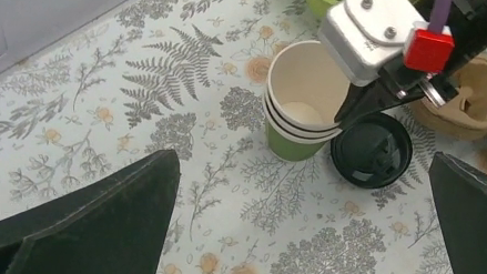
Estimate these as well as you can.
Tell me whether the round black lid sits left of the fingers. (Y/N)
N
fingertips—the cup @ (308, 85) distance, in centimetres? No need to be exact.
30
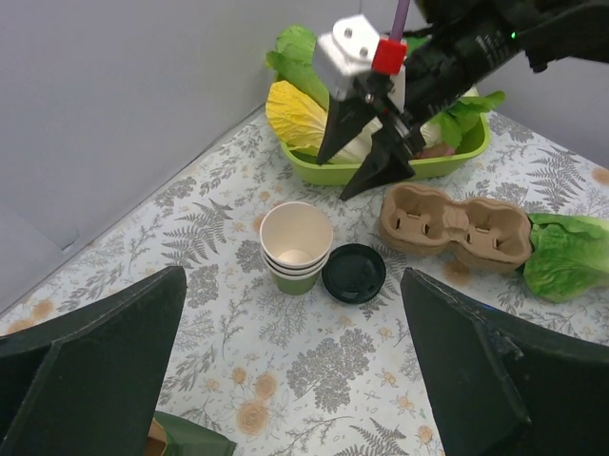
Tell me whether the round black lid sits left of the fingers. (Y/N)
N
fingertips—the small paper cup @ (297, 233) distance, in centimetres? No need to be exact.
35
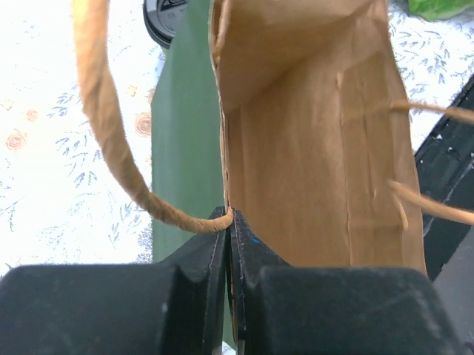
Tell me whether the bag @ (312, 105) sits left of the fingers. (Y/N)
N
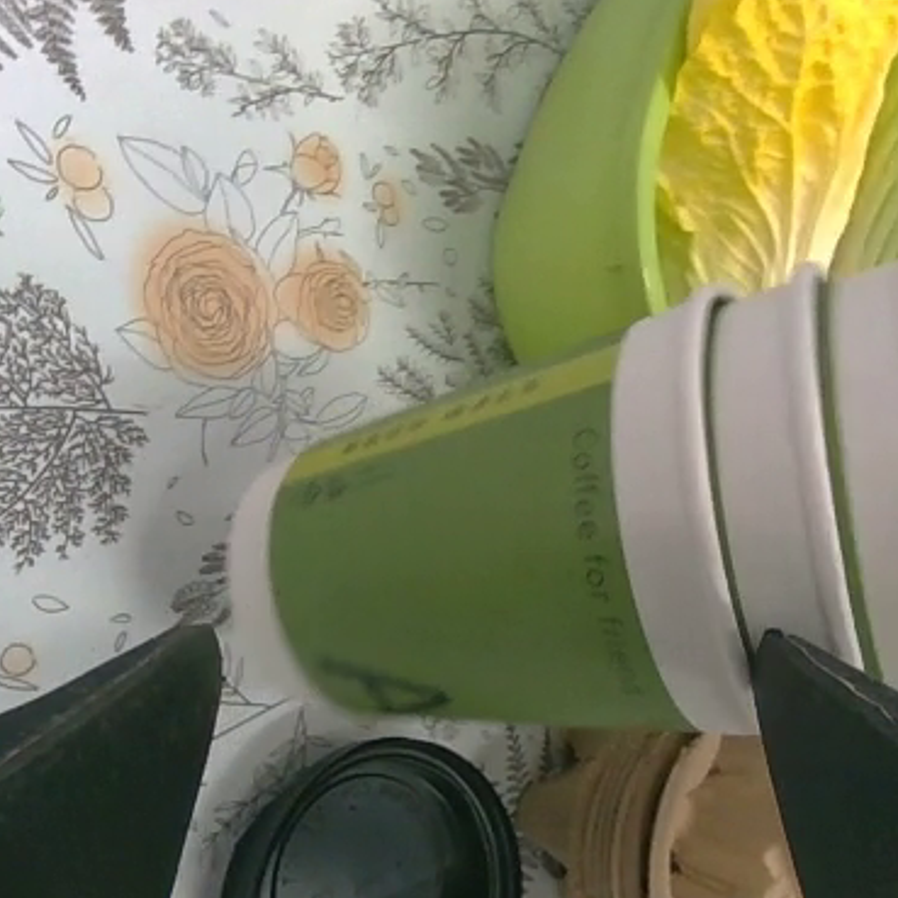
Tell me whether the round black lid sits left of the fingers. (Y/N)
Y
